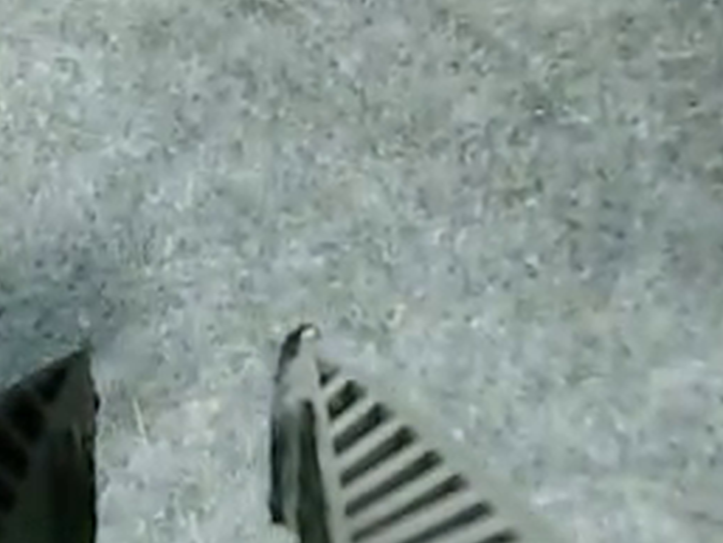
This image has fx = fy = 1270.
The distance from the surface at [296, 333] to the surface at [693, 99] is 0.052 m.
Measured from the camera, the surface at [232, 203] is 0.155 m away.
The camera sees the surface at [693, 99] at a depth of 0.149 m.
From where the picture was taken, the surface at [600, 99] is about 0.150 m away.
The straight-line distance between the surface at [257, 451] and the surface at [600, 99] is 0.058 m.
